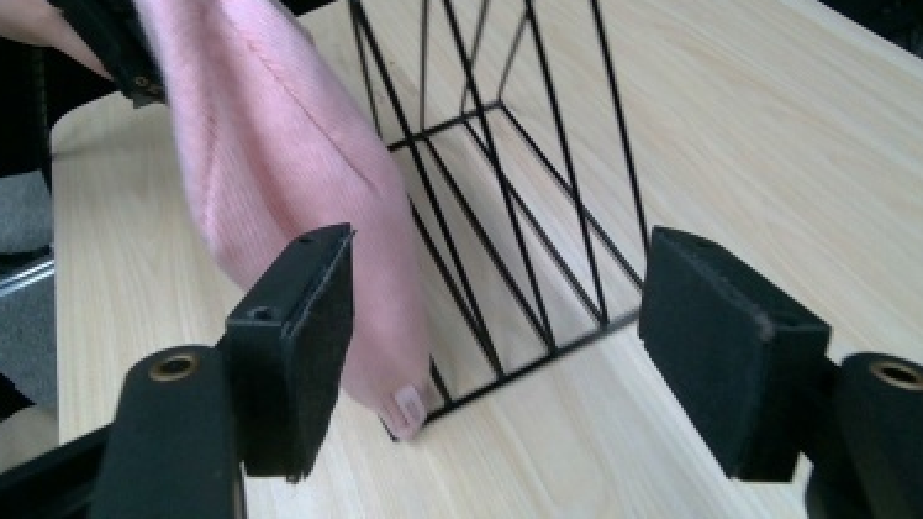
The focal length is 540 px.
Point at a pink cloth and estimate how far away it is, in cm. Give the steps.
Pixel: (287, 166)
Edges: (207, 245), (379, 142)
Span in the image = √((379 − 207)² + (245 − 142)²) = 200 px
True span ≈ 6.5 cm
Depth = focal length × true span / span in the image = 540 × 6.5 / 200 = 17.6 cm
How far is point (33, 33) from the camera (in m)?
0.282
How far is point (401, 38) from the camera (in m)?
0.463
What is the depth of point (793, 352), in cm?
6.7
